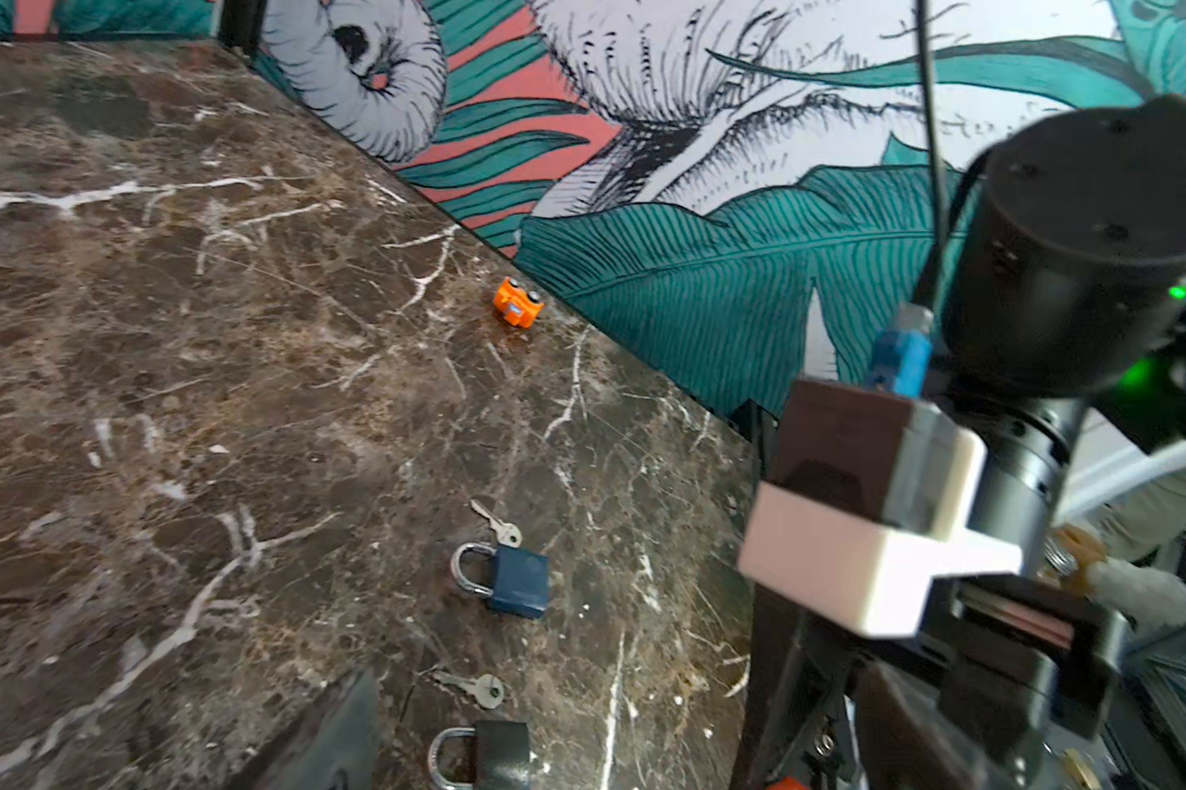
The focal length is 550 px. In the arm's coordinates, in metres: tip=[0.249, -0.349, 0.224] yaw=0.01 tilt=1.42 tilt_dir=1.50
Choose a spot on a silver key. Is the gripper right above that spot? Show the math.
Silver key: pixel (497, 523)
Where the gripper would land: below the image
Offset right in the image ≈ 0.036 m
Offset up in the image ≈ 0.202 m
Image right, in the arm's axes = (cos(yaw), sin(yaw)) = (cos(0.01), sin(0.01)) = (1.000, 0.010)
Image up, in the arm's axes = (-sin(yaw), cos(yaw)) = (-0.010, 1.000)
Move = offset right × image right + offset up × image up = 0.036 × (1.000, 0.010) + 0.202 × (-0.010, 1.000) = (0.034, 0.202) m
New position = tip + move = (0.249, -0.349) + (0.034, 0.202) = (0.283, -0.147) m
Length of the move = √(0.034² + 0.202²) = 0.205 m
Lined up (within 0.02 m)? 0.205 ≥ 0.02, so no
